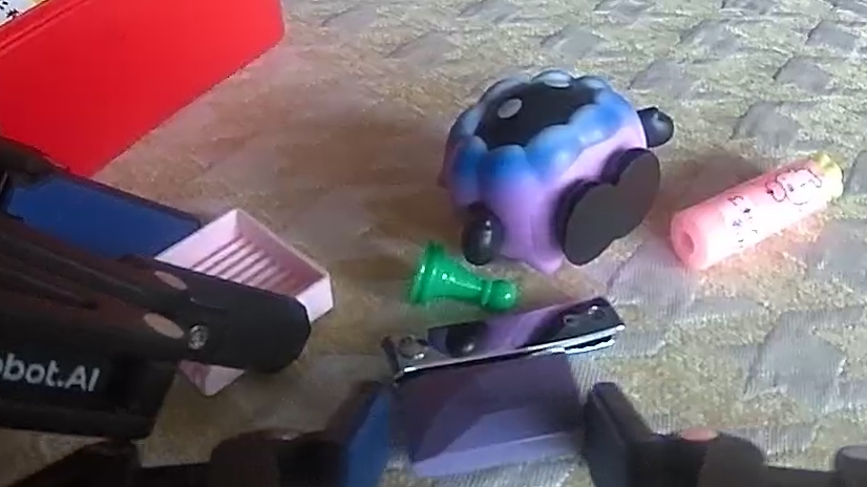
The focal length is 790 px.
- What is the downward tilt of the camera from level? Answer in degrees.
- 42°.
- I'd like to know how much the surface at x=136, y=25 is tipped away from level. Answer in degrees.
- 90°.
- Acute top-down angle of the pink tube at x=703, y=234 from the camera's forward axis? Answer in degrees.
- 70°.
